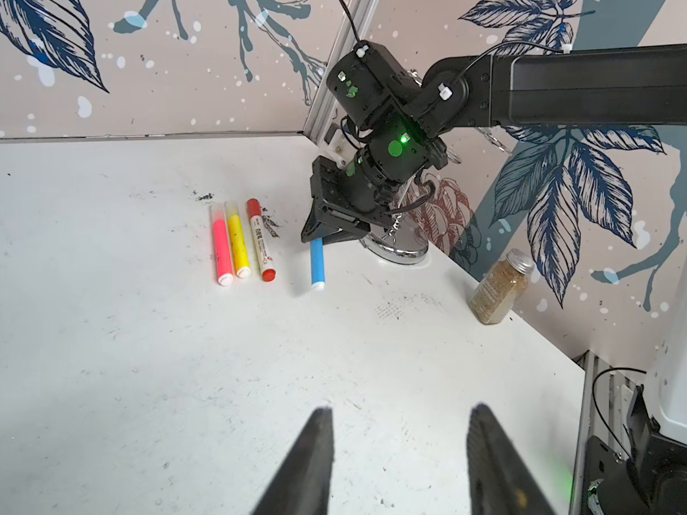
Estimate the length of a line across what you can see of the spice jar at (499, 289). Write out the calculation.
True size ≈ 12.2 cm
Opposite edges: (479, 319), (525, 253)
Apparent size = √((525 − 479)² + (319 − 253)²) = 80 px
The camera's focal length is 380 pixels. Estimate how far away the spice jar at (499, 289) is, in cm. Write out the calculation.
Depth = focal length × true size / apparent size = 380 × 12.2 / 80 = 58.0 cm
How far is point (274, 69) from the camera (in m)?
0.750
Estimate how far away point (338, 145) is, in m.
0.473
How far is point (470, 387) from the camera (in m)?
0.483
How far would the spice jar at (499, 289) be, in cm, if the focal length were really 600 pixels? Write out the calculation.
Depth = focal length × true size / apparent size = 600 × 12.2 / 80 = 91.5 cm
